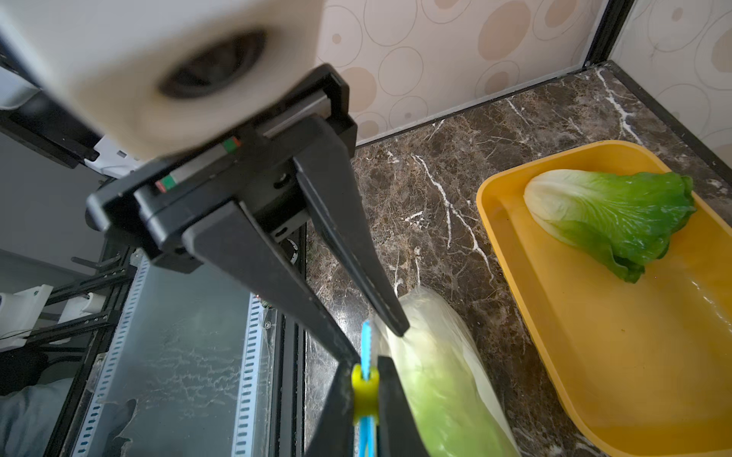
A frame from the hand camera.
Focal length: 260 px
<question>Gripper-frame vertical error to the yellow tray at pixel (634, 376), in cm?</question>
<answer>Down: 21.0 cm.</answer>
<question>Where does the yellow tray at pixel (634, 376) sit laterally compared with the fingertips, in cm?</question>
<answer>Right: 33.4 cm.</answer>
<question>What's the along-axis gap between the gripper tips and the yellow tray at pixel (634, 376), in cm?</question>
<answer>14.7 cm.</answer>
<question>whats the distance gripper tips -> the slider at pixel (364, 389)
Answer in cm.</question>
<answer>1.8 cm.</answer>
